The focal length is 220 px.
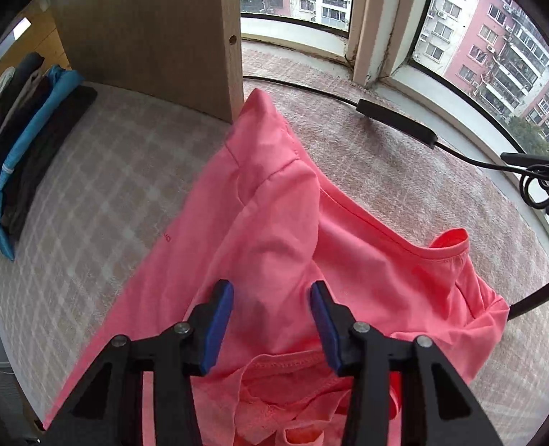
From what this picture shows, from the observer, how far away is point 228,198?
0.126 meters

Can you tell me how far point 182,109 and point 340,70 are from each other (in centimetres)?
16.2

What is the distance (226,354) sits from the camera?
0.106 m

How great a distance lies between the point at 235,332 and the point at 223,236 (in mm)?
54

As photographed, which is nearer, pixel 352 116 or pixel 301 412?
pixel 301 412

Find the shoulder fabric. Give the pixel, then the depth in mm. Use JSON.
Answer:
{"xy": [270, 211], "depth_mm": 110}

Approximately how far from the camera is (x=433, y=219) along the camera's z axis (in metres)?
0.132

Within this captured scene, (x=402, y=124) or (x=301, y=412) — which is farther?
(x=402, y=124)

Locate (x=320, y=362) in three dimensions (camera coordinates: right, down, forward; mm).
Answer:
(25, 73, 98)

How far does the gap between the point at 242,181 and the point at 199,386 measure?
0.424 ft

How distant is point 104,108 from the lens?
0.205m

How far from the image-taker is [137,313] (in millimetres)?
124

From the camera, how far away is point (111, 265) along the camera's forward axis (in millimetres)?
142

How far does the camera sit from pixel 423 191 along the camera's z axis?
139 mm

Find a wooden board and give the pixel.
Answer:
(155, 48)

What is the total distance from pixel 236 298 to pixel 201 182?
0.240ft

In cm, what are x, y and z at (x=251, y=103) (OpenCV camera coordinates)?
(-1.5, -7.9, 13.0)

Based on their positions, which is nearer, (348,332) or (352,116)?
(348,332)

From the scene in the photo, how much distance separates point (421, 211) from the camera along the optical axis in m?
0.135
